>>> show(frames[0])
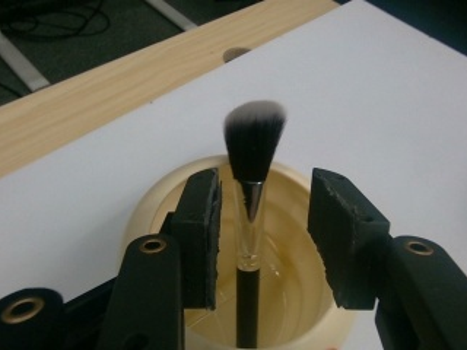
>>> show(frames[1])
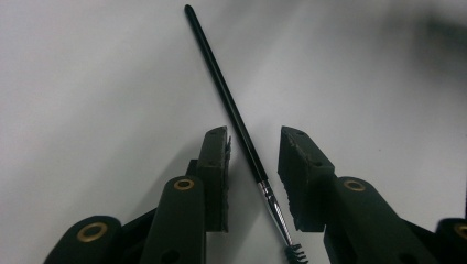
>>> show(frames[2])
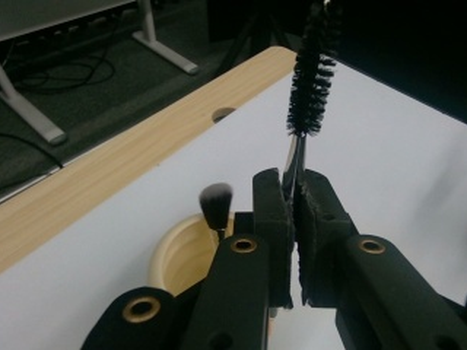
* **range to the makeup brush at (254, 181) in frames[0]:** 13.7 cm
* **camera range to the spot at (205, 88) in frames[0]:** 32.5 cm
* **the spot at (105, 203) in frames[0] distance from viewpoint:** 23.7 cm
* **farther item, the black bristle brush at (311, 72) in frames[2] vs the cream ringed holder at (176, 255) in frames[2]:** The cream ringed holder
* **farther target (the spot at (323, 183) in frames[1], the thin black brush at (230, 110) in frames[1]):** The thin black brush at (230, 110) in frames[1]
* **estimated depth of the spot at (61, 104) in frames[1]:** 11.5 cm
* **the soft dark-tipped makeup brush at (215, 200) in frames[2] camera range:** 23.0 cm
